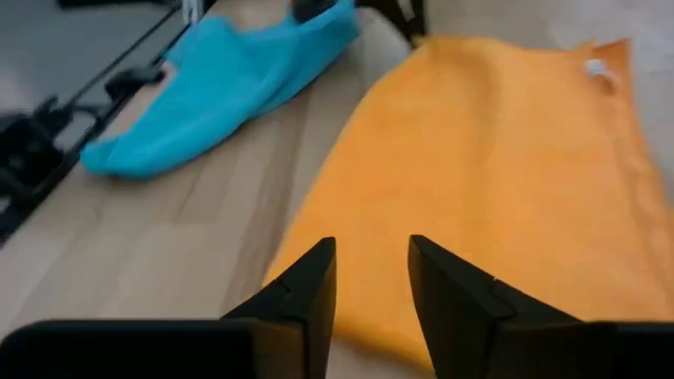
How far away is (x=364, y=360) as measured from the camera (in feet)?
0.499

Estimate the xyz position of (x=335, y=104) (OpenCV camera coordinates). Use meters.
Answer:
(-0.003, -0.076, 0.296)

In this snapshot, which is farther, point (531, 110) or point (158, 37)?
point (158, 37)

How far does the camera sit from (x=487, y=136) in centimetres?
23.3

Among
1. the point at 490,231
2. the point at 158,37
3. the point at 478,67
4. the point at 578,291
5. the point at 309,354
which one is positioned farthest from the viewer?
the point at 158,37

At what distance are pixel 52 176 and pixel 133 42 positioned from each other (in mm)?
275

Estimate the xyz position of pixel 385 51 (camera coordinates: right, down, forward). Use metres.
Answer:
(0.049, -0.148, 0.356)

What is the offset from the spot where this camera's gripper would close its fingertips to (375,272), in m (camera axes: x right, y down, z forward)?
(0.009, 0.023, 0.070)

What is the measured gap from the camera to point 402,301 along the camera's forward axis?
0.549ft

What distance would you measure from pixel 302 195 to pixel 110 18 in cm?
52.9

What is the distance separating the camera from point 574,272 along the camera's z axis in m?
0.170

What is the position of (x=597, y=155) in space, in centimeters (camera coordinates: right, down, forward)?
(16.6, -2.4, 21.7)

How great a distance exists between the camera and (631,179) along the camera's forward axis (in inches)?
8.01

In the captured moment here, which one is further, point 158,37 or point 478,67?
point 158,37

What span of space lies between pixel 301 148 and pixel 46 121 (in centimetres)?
19.8

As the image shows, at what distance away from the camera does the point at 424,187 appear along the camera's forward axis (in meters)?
0.214

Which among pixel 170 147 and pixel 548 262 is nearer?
pixel 548 262

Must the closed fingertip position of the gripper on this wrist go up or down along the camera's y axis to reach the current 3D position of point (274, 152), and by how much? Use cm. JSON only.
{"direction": "up", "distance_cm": 4.9}

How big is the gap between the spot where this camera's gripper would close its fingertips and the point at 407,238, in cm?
8.7

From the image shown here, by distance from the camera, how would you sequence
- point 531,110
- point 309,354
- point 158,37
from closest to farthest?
1. point 309,354
2. point 531,110
3. point 158,37

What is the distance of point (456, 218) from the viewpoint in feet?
0.645

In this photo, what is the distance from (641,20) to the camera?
34.8cm

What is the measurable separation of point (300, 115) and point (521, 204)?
181mm

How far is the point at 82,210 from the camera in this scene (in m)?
0.236

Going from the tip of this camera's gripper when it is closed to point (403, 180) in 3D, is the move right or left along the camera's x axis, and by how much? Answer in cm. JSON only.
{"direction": "right", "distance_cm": 3.1}

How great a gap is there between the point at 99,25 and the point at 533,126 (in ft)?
1.974

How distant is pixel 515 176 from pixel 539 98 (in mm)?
85
